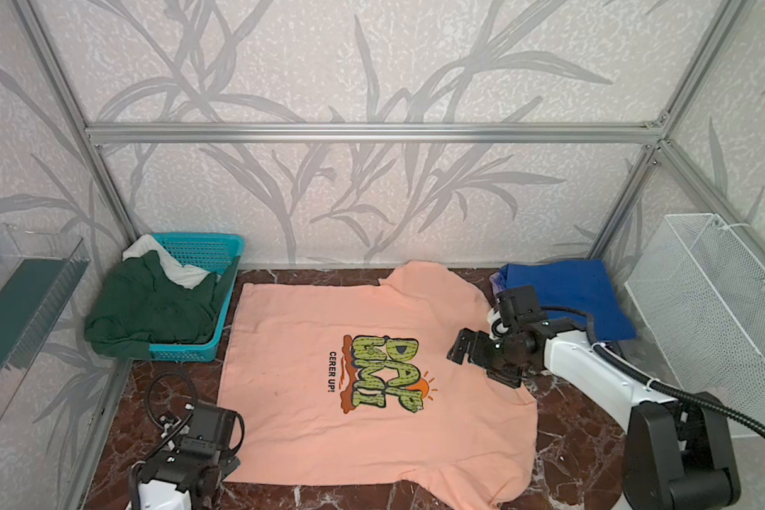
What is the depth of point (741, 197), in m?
0.812
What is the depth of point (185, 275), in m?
1.210
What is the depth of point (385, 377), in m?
1.024
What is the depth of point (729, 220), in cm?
80.1
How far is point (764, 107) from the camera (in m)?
0.766
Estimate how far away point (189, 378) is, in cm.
102.1
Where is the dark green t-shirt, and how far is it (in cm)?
(133, 307), 105.8 cm
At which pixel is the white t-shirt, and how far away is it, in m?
(189, 276), 1.210 m
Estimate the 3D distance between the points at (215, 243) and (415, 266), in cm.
52.9
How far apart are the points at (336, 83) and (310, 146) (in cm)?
15.0
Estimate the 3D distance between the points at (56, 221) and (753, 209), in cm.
127.2
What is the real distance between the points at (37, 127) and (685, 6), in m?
1.183
